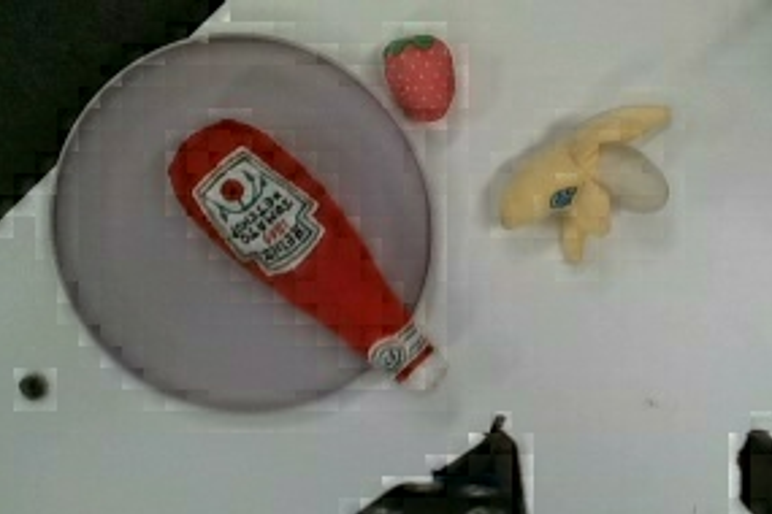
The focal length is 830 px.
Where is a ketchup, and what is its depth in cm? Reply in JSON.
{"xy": [296, 244], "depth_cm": 48.9}
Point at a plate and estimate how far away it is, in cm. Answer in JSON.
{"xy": [142, 296], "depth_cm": 53.6}
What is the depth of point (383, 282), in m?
0.509
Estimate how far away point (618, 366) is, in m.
0.560
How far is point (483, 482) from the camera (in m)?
0.135
